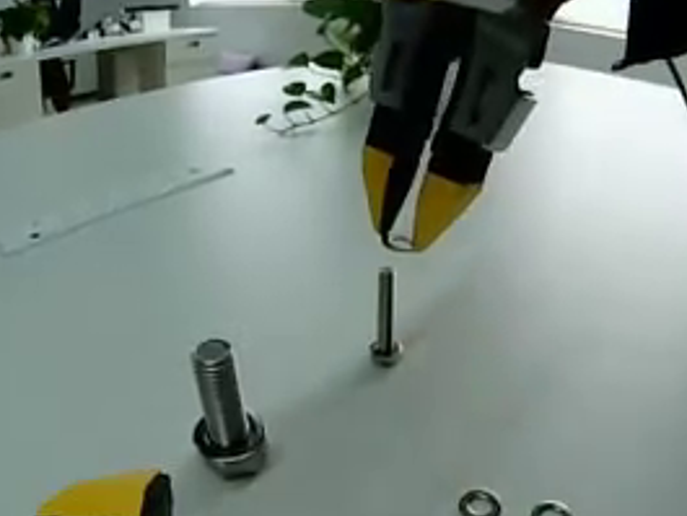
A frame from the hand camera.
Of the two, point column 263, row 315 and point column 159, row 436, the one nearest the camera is point column 159, row 436.
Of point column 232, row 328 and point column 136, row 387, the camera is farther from point column 232, row 328.
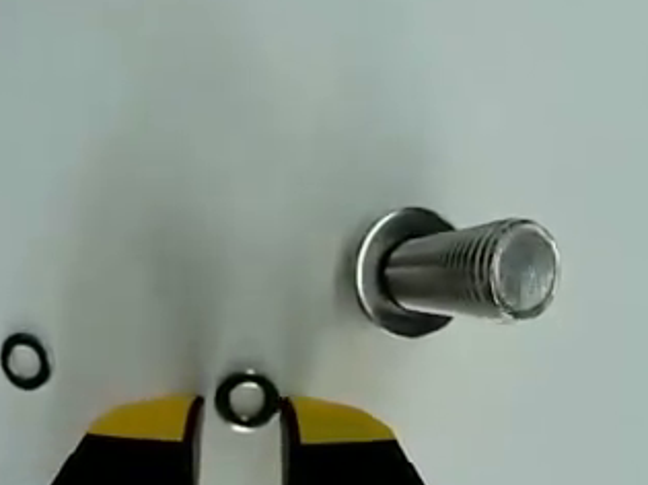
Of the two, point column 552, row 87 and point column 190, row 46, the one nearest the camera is point column 190, row 46.
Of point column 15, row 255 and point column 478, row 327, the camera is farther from point column 478, row 327.
